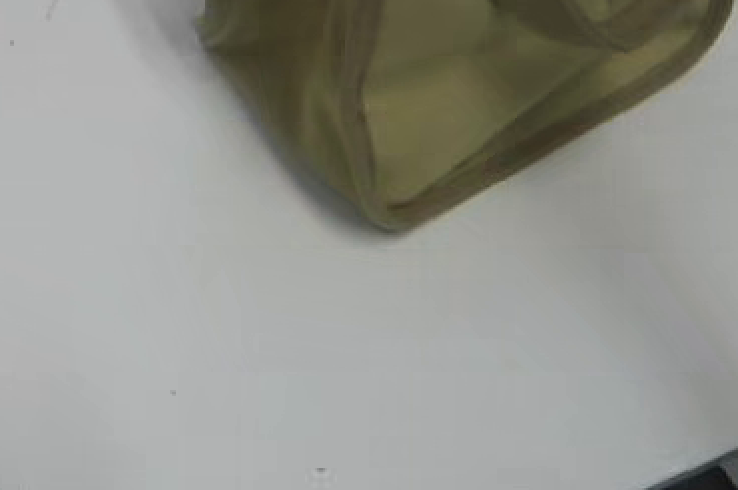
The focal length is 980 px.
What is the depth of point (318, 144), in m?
0.41
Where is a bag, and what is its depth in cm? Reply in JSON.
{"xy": [425, 22], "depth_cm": 34.1}
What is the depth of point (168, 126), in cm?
43.8
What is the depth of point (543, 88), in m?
0.40
